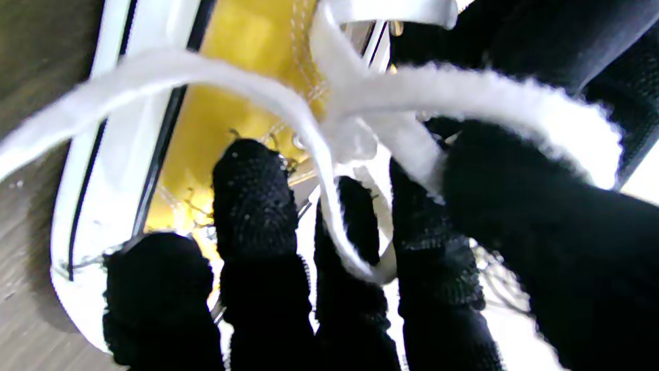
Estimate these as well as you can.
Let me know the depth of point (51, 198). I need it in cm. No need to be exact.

roughly 13 centimeters

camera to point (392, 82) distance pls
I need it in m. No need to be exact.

roughly 0.09 meters

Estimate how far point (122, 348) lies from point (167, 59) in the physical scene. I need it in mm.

roughly 77 millimeters

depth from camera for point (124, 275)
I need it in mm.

roughly 92 millimeters

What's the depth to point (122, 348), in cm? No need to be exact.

roughly 9 centimeters

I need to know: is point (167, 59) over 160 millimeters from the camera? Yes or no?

no

